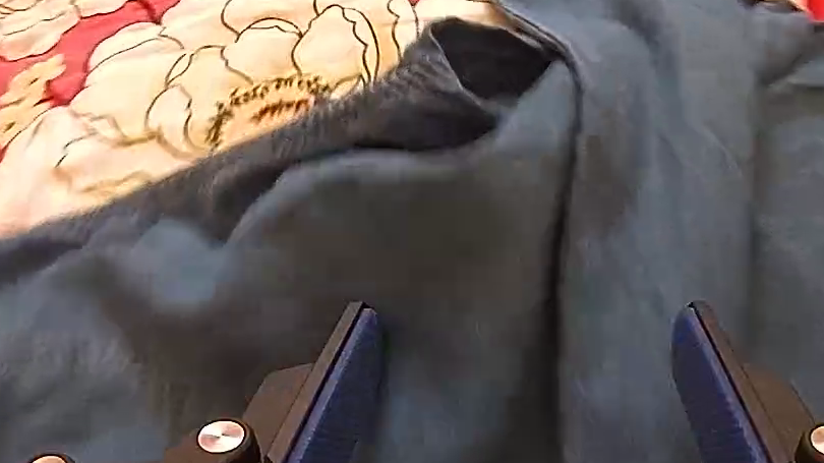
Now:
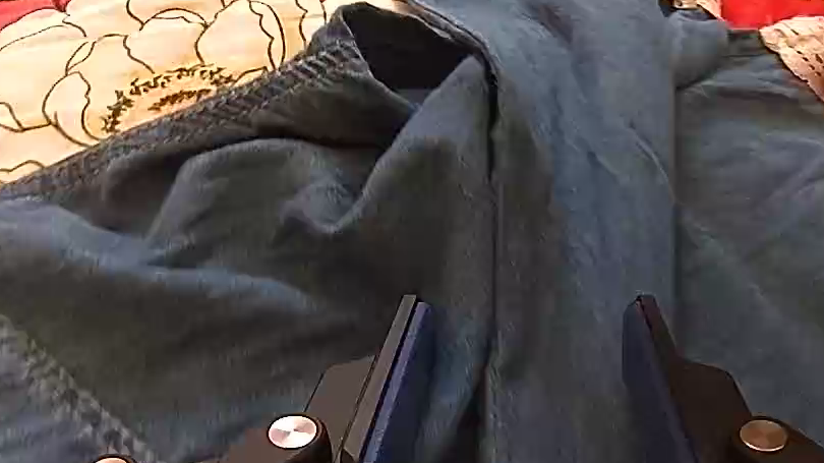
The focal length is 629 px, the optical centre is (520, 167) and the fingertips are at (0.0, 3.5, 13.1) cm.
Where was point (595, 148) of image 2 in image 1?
[674, 149]
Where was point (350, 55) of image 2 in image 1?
[440, 68]
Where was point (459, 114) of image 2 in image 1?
[542, 121]
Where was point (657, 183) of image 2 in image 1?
[734, 184]
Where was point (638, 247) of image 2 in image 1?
[711, 248]
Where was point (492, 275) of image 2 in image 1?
[567, 279]
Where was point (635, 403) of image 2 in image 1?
[688, 406]
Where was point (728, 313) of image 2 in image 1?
[798, 312]
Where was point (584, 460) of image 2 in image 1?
[653, 456]
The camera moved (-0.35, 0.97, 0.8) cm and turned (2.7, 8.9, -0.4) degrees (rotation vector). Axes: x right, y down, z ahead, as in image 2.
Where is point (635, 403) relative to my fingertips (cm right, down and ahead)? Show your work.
Same point in image 1: (688, 406)
Lens distortion: too large to triangulate
Estimated depth ≈ 10.8 cm
Right of the camera ≈ 2.1 cm
Down from the camera ≈ 4.3 cm
From the fingertips = (right, down, depth) − fingertips = (2.1, 4.3, 10.8) − (0.0, 3.5, 13.1) = (2.1, 0.8, -2.3) cm
Would the fingertips close on that exact spot? maybe
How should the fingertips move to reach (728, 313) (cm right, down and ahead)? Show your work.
Same point in image 1: (798, 312)
Lens distortion: too large to triangulate
Estimated depth ≈ 15.3 cm
Right of the camera ≈ 5.4 cm
Down from the camera ≈ 3.8 cm
From the fingertips = (right, down, depth) − fingertips = (5.4, 3.8, 15.3) − (0.0, 3.5, 13.1) = (5.4, 0.3, 2.2) cm
Would the fingertips close on that exact spot? no
